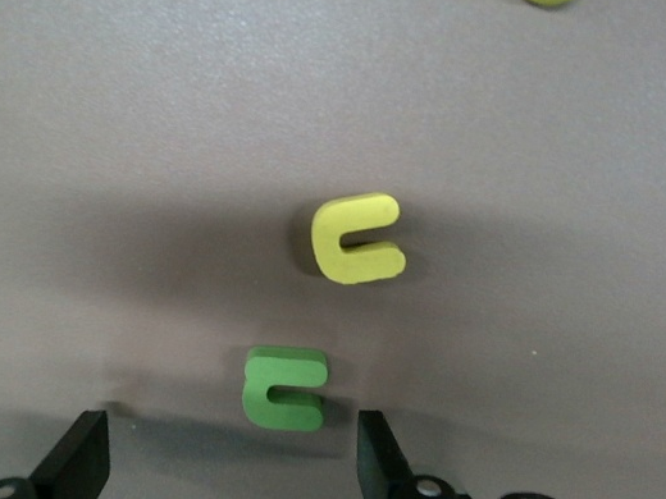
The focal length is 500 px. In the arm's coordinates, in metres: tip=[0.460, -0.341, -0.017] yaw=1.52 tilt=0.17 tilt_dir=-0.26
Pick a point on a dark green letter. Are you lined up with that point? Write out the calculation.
Dark green letter: pixel (263, 385)
Where the gripper would land: (232, 427)
Error right in the picture: about 0.011 m
Error up in the picture: about 0.025 m
Picture right, in the arm's axes = (cos(yaw), sin(yaw)) = (cos(1.52), sin(1.52)) = (0.051, 0.999)
Picture up, in the arm's axes = (-sin(yaw), cos(yaw)) = (-0.999, 0.051)
Move = error right * picture right + error up * picture up = 0.011 * (0.051, 0.999) + 0.025 * (-0.999, 0.051) = (-0.024, 0.012) m
Target = tip + move = (0.460, -0.341) + (-0.024, 0.012) = (0.436, -0.329) m
Distance to move = sqrt((-0.024)^2 + 0.012^2) = 0.027 m
Lined up (within 0.02 m)? 0.027 >= 0.02, so no
